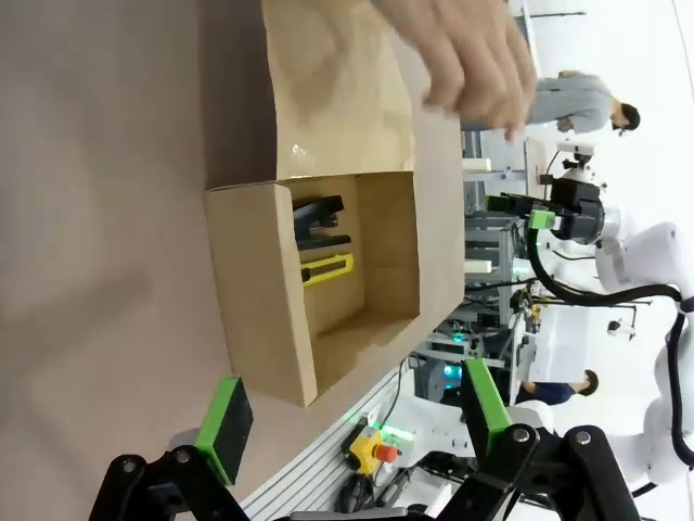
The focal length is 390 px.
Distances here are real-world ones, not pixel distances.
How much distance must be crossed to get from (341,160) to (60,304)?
0.253 m

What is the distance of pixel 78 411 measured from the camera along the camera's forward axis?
222 mm

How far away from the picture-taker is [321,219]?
0.440m

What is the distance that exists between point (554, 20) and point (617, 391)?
11.996 feet

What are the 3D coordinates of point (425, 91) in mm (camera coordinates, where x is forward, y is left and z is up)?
(699, -150, 336)

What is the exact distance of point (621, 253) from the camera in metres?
0.518

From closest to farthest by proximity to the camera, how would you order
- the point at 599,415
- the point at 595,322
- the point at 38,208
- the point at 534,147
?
1. the point at 38,208
2. the point at 534,147
3. the point at 595,322
4. the point at 599,415

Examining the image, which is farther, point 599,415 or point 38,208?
point 599,415

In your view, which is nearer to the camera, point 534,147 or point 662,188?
point 534,147

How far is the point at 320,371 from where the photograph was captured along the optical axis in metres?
0.368

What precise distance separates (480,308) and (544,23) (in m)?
2.750

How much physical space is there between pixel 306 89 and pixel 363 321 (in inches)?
11.55

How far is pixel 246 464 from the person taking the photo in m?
0.367

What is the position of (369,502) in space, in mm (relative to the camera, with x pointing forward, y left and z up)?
(826, -51, -565)

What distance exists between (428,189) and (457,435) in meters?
0.530

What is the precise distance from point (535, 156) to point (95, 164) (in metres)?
2.382

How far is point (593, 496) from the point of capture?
6.9 cm

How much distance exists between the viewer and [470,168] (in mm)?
1318

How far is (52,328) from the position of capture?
209 mm

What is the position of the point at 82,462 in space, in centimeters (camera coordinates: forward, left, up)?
(21.9, 19.8, -14.7)

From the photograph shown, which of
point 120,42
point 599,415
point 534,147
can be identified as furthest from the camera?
point 599,415

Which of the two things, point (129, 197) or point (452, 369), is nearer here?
point (129, 197)

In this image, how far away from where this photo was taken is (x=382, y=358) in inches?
23.65
